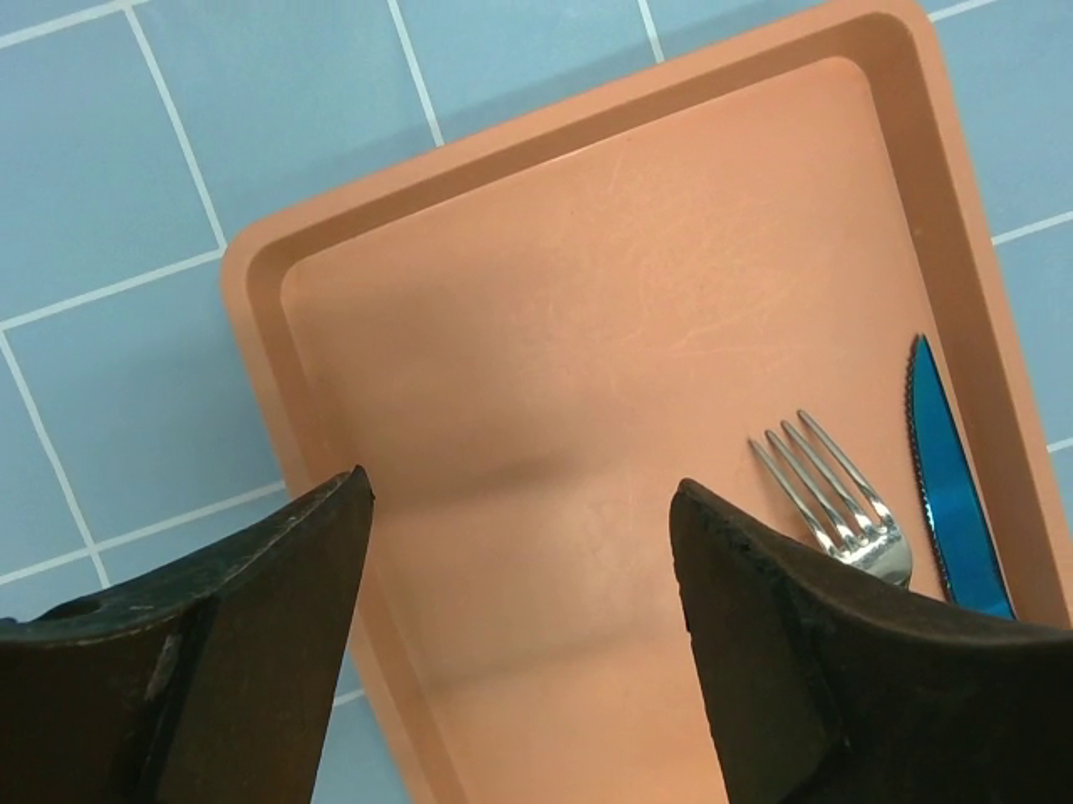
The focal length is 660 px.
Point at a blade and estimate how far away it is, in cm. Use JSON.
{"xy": [966, 560], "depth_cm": 23.0}
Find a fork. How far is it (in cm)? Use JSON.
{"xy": [874, 548], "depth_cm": 21.9}
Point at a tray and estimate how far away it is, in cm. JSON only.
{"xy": [542, 322], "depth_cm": 23.0}
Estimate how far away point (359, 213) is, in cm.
21.0
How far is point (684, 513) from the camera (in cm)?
13.6
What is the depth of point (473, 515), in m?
0.235
